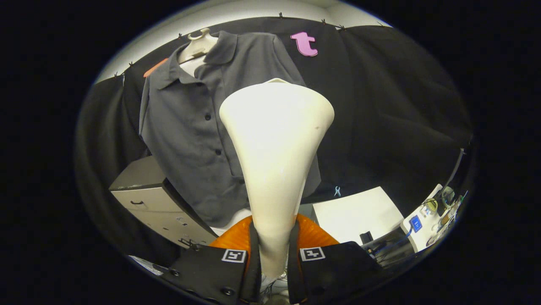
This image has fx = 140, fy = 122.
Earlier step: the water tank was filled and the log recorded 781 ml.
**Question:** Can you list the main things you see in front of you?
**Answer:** I see a dark button-up shirt on a hanger, a cream-white steamer-like device, black curtains, a pink letter and some white surfaces.

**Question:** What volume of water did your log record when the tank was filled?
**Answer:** The log recorded 781 ml of water.

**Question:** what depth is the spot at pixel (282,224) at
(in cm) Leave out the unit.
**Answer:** 10.1

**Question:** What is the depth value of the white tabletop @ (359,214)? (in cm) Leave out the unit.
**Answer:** 57.1

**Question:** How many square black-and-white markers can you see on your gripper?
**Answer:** Two markers

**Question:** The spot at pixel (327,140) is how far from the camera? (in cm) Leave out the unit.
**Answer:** 102.7

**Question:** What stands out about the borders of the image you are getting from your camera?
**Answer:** The borders are black because the wide fisheye view only fills a rounded area in the middle.

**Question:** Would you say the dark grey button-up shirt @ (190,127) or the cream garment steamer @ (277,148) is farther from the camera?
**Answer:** dark grey button-up shirt

